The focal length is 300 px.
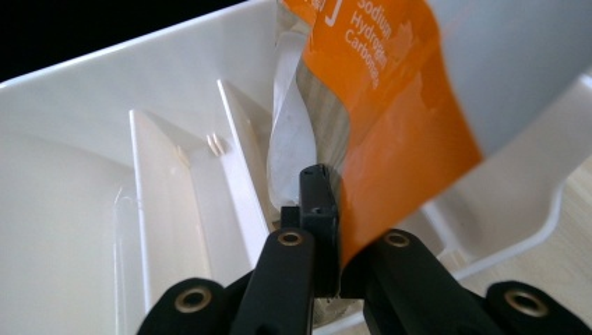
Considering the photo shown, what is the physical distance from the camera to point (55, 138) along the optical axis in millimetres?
163

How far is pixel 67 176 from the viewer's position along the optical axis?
0.172 m

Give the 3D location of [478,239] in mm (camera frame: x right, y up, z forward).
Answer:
(98, -39, 162)

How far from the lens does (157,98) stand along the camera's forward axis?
166mm

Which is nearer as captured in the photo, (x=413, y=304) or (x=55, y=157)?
(x=413, y=304)

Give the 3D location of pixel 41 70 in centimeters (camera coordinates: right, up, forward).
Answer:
(-11.8, 4.5, 13.9)

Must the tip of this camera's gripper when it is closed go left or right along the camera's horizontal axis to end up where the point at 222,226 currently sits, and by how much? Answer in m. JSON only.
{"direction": "left", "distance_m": 0.054}

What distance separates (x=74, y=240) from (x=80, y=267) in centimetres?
1.5

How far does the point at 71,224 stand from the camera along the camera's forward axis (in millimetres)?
168

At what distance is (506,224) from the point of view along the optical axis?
0.141 metres

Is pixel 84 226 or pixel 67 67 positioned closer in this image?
pixel 67 67

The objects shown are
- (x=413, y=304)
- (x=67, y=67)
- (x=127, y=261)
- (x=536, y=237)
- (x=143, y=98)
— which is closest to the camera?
(x=413, y=304)

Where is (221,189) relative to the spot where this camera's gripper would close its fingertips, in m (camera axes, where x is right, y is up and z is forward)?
(-0.058, -0.008, 0.088)

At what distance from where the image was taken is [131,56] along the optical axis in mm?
144

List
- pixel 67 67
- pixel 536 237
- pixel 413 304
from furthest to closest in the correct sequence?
pixel 67 67 > pixel 536 237 > pixel 413 304

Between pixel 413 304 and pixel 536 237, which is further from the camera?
pixel 536 237

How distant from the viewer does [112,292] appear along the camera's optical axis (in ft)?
0.569

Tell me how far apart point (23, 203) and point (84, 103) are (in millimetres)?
56

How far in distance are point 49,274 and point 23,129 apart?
73mm

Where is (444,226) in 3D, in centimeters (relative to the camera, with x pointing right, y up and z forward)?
(8.6, -3.4, 17.4)

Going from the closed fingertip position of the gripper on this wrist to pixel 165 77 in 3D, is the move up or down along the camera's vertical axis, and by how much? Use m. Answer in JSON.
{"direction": "up", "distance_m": 0.054}

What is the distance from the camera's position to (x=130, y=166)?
202 millimetres

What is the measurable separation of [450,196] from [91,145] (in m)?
0.212

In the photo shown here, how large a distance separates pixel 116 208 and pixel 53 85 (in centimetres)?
8.6

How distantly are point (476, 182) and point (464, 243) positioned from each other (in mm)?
35

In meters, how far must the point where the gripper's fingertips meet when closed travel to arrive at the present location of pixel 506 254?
0.076

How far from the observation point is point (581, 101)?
10.1 centimetres
